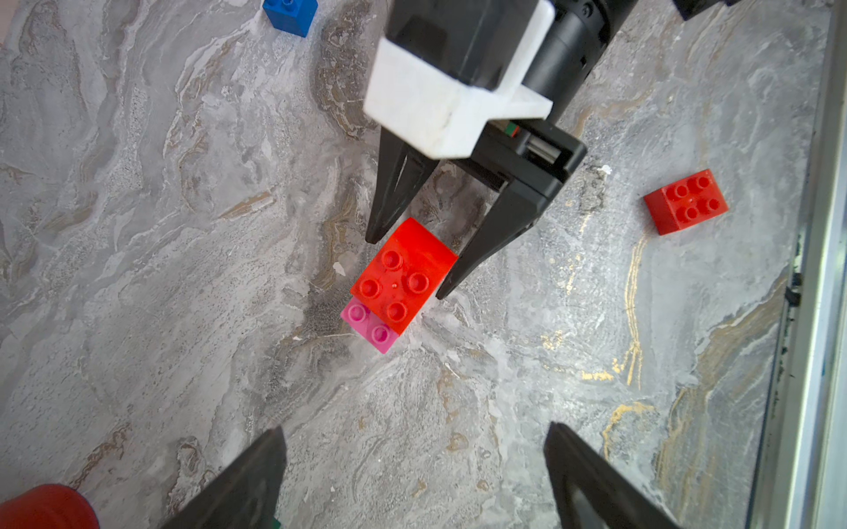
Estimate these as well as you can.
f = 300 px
<question>In pixel coordinates, is x of the blue brick at (295, 20) minus x of the red lego brick at (686, 203) negative or positive?
A) negative
B) positive</question>
<answer>A)</answer>
<question>Which side of the photo, bottom or top, should a crop start from so that the blue brick at (295, 20) disappears before the red lego brick at (686, 203)?
A) top
B) bottom</question>
<answer>A)</answer>
<question>Which is nearer the left edge of the frame, the blue brick at (295, 20) or the red lego brick at (686, 203)?
A) the blue brick
B) the red lego brick</question>
<answer>A)</answer>
